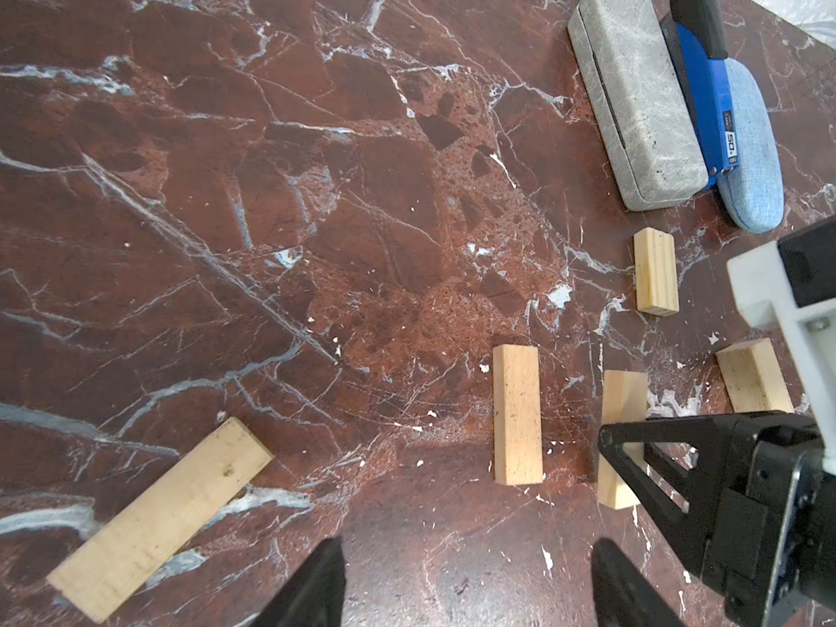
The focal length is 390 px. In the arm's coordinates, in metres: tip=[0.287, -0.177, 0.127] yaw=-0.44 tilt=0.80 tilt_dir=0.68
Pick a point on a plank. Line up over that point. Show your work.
Plank: at (625, 385)
Going straight down, the gripper lands at: (374, 502)
Offset right in the image ≈ 0.145 m
Offset up in the image ≈ 0.058 m
Image right, in the arm's axes = (cos(yaw), sin(yaw)) = (cos(-0.44), sin(-0.44)) = (0.905, -0.426)
Image up, in the arm's axes = (-sin(yaw), cos(yaw)) = (0.426, 0.905)
Move = offset right * image right + offset up * image up = 0.145 * (0.905, -0.426) + 0.058 * (0.426, 0.905) = (0.156, -0.009) m
Goal = tip + move = (0.287, -0.177) + (0.156, -0.009) = (0.443, -0.186) m
Length of the move = sqrt(0.156^2 + (-0.009)^2) = 0.156 m
Lined up to begin with (within 0.02 m)? 0.156 >= 0.02, so no
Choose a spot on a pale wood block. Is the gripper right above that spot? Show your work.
Pale wood block: at (756, 385)
Going straight down, the gripper lands at: (374, 502)
Offset right in the image ≈ 0.288 m
Offset up in the image ≈ 0.066 m
Image right, in the arm's axes = (cos(yaw), sin(yaw)) = (cos(-0.44), sin(-0.44)) = (0.905, -0.426)
Image up, in the arm's axes = (-sin(yaw), cos(yaw)) = (0.426, 0.905)
Move = offset right * image right + offset up * image up = 0.288 * (0.905, -0.426) + 0.066 * (0.426, 0.905) = (0.289, -0.063) m
Goal = tip + move = (0.287, -0.177) + (0.289, -0.063) = (0.576, -0.240) m
Length of the move = sqrt(0.289^2 + (-0.063)^2) = 0.296 m
Lined up (within 0.02 m)? 0.296 >= 0.02, so no
